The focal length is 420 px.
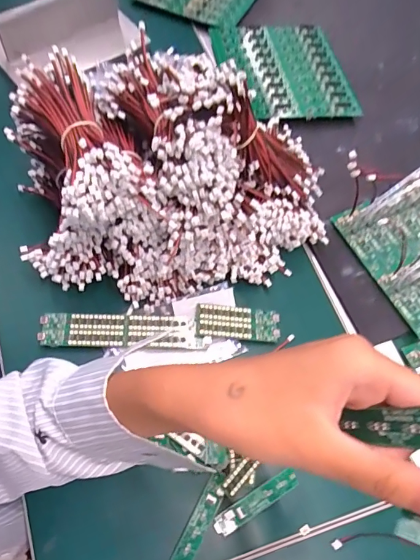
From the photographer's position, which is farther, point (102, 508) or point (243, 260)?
point (243, 260)

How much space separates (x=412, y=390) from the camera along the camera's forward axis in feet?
0.549

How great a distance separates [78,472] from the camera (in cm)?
28.0

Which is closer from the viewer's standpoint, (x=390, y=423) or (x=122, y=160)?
(x=390, y=423)

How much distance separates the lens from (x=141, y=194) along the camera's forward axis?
1.201 ft

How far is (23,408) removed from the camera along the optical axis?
10.83 inches

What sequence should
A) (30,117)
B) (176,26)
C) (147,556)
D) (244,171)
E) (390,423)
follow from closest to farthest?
1. (390,423)
2. (147,556)
3. (30,117)
4. (244,171)
5. (176,26)

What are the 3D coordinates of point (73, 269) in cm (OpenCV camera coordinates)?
(-13.6, -1.0, 41.2)

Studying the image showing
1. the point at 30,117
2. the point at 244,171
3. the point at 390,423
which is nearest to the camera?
the point at 390,423

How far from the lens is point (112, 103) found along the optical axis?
411 millimetres

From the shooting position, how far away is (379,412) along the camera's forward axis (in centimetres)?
18.1

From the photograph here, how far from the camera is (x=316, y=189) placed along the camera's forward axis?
45.9cm

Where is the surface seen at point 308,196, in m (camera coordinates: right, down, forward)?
(0.102, -0.085, 0.455)

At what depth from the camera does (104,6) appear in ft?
1.998

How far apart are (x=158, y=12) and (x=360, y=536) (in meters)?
0.702

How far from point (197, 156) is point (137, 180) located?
5.4 centimetres

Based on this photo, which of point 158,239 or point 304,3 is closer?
point 158,239

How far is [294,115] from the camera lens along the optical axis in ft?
1.831

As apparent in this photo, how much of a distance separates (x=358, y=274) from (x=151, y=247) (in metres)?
0.231

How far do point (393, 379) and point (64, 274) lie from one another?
340 millimetres

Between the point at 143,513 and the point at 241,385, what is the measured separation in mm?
235

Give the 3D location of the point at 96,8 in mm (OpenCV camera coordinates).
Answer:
(-156, -364, 601)

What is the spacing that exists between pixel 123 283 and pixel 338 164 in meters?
0.307
